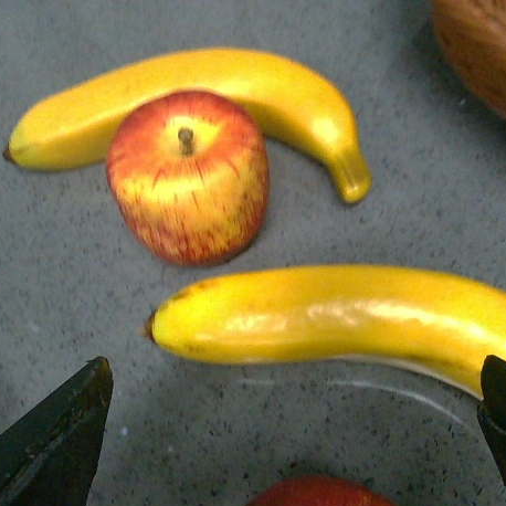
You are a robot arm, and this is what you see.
1. Tell me the width of the apple @ (x=186, y=160) in the real world. In cm, please.
6.4 cm.
2. Ranking the banana @ (x=298, y=109) and the apple @ (x=186, y=160) by distance from the camera, which comes out farther?
The banana.
